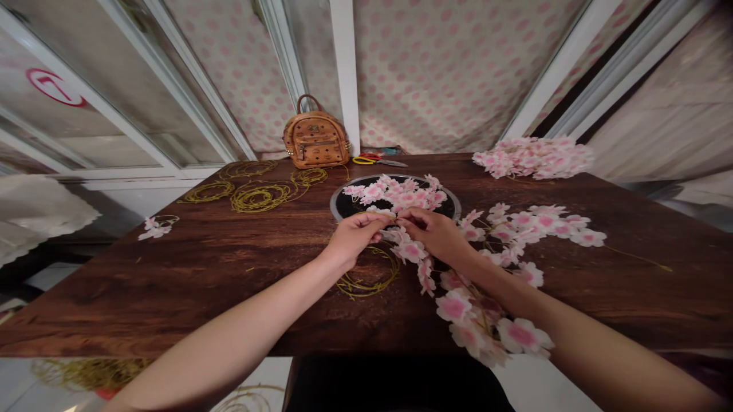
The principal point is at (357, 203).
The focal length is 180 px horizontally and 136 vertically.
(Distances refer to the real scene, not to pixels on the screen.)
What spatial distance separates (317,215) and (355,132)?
434mm

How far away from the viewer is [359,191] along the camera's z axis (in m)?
0.434

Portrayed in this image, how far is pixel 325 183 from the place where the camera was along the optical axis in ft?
1.738

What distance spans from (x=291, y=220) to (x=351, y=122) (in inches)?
18.49

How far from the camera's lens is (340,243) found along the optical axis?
243mm

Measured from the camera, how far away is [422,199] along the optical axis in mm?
370

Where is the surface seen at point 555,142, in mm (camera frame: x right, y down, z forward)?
(518, -211, 468)

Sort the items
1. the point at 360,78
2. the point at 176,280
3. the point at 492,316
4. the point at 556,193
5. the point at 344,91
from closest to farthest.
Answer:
the point at 492,316 → the point at 176,280 → the point at 556,193 → the point at 344,91 → the point at 360,78

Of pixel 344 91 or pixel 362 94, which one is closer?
pixel 344 91

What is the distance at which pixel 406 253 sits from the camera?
25.7 centimetres

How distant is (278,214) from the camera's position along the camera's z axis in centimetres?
42.6

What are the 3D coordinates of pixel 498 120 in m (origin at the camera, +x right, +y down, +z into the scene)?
(0.545, -0.429, 0.694)

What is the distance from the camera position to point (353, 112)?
57.1 cm

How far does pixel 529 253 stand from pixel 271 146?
0.923 meters

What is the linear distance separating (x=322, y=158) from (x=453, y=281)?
0.531 metres

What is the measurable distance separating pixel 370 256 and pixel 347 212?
15.1cm

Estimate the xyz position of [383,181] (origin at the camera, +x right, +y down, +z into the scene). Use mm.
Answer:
(67, -77, 474)

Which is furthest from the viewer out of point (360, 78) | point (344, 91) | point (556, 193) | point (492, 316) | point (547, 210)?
point (360, 78)

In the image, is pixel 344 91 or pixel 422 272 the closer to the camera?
pixel 422 272

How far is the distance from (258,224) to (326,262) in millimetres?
253

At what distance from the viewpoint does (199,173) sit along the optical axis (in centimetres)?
83.1

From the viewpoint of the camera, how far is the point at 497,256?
0.871 ft
